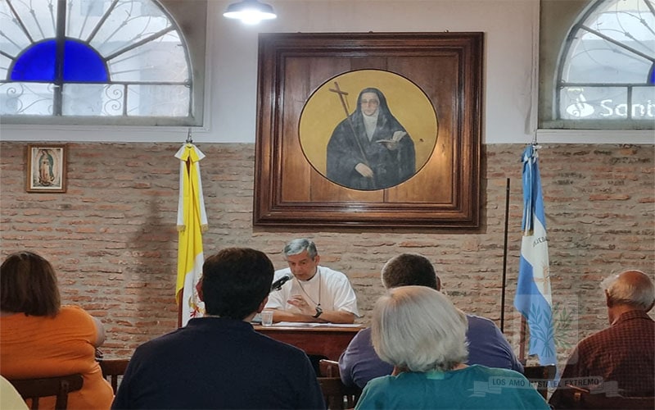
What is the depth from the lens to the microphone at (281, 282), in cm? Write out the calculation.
Edge pixels: (270, 290), (293, 276)
Physical span across the line of sight ~ 19.7 cm
Apparent span = sqrt((293 - 270)**2 + (290 - 276)**2) = 27 px
Focal length ~ 850 px
Distance = focal length * physical span / apparent span = 850 * 19.7 / 27 = 620.2 cm
